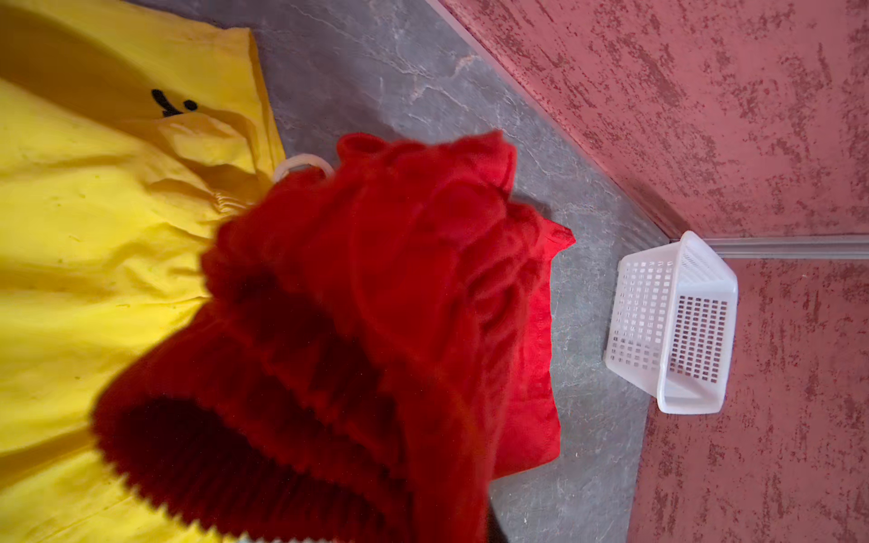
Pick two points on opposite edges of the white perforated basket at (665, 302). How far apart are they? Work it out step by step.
Physical span ≈ 25.3 cm
Opposite edges: (660, 409), (687, 231)
Span in the image = √((687 − 660)² + (409 − 231)²) = 180 px
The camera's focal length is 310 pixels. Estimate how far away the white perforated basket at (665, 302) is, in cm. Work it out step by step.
Distance = focal length × physical span ÷ span in the image = 310 × 25.3 ÷ 180 = 43.6 cm
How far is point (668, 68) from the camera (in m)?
0.336
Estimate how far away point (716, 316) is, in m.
0.654
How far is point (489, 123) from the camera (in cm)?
36.9
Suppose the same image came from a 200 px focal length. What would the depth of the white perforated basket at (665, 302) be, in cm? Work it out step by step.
Distance = focal length × physical span ÷ span in the image = 200 × 25.3 ÷ 180 = 28.1 cm
